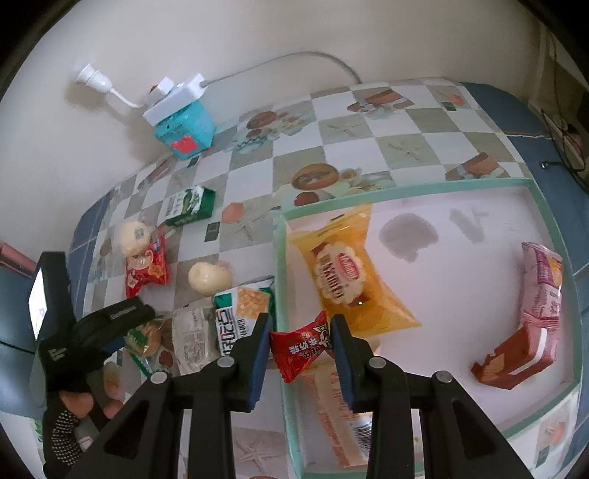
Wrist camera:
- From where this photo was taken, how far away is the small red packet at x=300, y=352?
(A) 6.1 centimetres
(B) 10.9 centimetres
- B
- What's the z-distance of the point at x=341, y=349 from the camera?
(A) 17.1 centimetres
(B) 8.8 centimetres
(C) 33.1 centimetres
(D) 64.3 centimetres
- B
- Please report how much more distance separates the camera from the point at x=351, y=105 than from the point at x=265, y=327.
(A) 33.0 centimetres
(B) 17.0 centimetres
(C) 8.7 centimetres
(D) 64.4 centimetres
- B
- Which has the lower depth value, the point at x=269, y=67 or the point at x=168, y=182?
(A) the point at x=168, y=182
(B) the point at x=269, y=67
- B
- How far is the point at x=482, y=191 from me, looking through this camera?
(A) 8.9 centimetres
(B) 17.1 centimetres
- B
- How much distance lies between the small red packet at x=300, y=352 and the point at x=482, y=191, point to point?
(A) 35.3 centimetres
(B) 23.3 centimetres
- B
